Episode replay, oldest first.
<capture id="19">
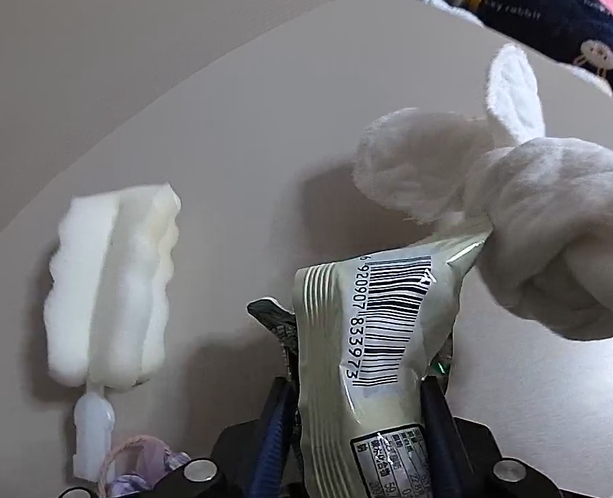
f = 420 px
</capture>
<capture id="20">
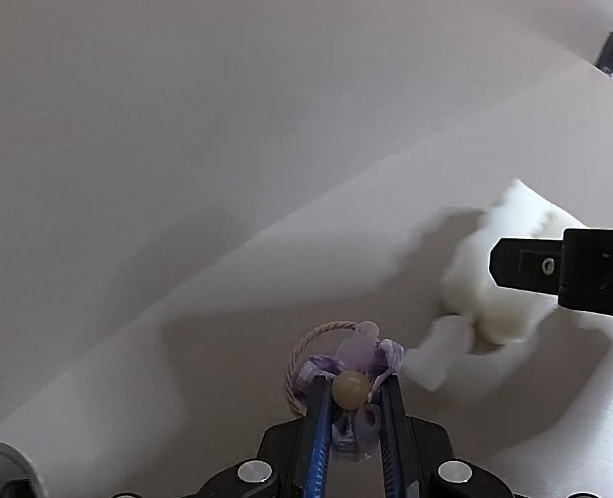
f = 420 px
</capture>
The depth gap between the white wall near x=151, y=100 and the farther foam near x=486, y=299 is 3.8 centimetres.
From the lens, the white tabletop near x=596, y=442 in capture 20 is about 14.1 centimetres away.
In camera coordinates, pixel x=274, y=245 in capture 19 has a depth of 18.2 centimetres.
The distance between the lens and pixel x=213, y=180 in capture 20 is 17.0 centimetres.
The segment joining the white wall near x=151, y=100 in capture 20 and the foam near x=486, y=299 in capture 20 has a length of 14.9 centimetres.
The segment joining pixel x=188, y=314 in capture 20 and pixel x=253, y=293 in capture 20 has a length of 3.2 centimetres.
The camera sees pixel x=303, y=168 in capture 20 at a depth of 20.3 centimetres.
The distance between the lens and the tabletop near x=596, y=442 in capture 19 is 12.8 centimetres.
